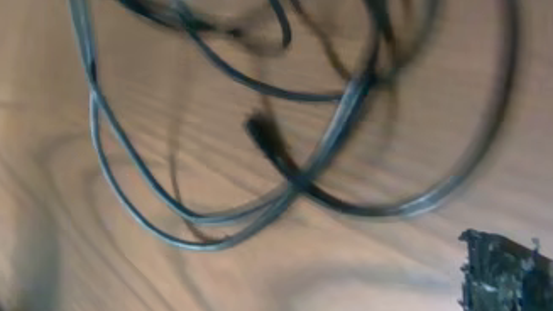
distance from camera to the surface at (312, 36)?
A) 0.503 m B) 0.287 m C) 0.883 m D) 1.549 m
B
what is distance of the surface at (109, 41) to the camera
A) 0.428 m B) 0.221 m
A
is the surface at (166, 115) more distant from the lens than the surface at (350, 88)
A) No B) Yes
B
